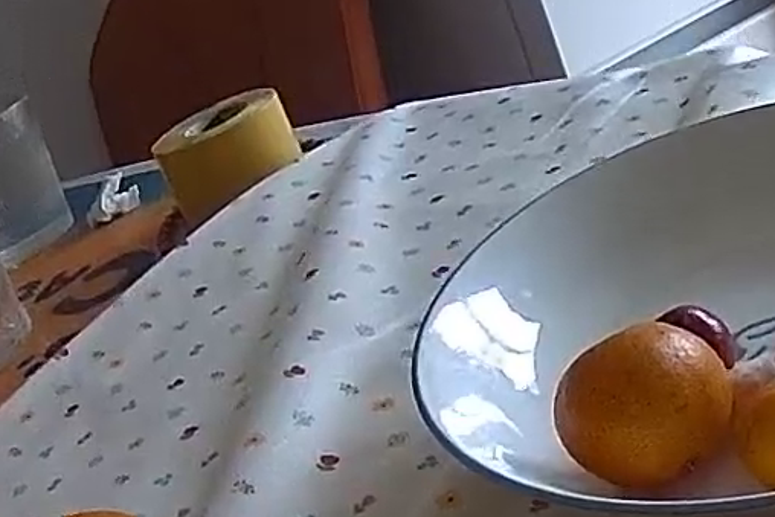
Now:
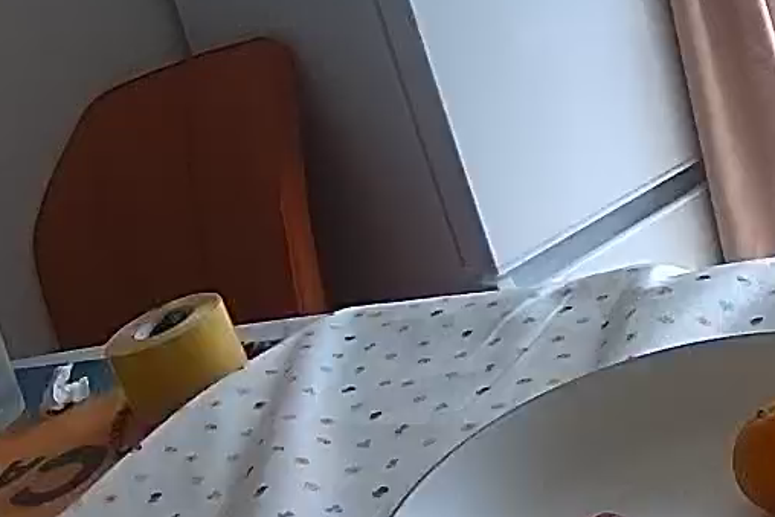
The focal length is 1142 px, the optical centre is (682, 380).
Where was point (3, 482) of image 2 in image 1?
[47, 294]
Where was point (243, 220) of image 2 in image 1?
[304, 37]
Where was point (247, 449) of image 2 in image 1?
[300, 238]
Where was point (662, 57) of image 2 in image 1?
out of view
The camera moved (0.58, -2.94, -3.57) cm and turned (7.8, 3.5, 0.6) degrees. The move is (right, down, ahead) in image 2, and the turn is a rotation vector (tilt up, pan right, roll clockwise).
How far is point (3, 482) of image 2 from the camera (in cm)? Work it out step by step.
Same point in image 1: (47, 294)
Lens distortion: too large to triangulate
Depth: about 60.9 cm
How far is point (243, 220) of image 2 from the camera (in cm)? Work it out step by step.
Same point in image 1: (304, 37)
Lens distortion: too large to triangulate
Depth: about 116.2 cm
